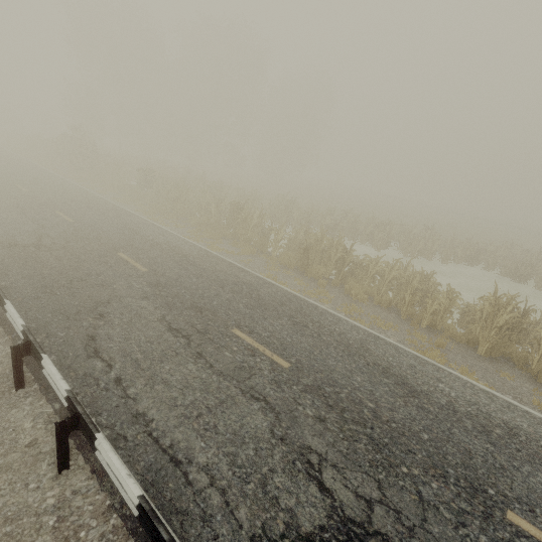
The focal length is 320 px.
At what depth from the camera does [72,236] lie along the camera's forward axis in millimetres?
11975

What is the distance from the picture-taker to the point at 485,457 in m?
5.69

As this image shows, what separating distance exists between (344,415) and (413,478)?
4.57 ft

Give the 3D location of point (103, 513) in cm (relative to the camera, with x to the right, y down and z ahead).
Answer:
(-208, 300, 402)

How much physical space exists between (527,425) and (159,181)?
22.9m

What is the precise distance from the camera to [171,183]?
1996cm

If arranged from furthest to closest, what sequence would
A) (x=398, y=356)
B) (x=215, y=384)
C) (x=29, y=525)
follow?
(x=398, y=356) > (x=215, y=384) > (x=29, y=525)

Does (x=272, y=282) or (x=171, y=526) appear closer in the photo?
(x=171, y=526)

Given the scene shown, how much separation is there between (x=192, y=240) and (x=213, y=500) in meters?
11.9

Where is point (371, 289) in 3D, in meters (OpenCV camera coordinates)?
(3.95, 0.72, 12.71)

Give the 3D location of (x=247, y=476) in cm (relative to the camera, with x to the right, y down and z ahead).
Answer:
(-34, 292, 462)

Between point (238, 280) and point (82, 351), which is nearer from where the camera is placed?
point (82, 351)

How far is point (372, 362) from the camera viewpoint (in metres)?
7.89

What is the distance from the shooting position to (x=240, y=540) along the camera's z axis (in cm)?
389

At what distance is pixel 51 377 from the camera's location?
484 centimetres

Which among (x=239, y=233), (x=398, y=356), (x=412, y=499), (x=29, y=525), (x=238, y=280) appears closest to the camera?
(x=29, y=525)

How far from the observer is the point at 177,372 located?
6.30 metres

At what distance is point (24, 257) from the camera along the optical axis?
32.0ft

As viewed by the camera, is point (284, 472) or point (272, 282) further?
point (272, 282)

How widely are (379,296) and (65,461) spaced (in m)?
10.3

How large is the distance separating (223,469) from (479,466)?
4.29 metres
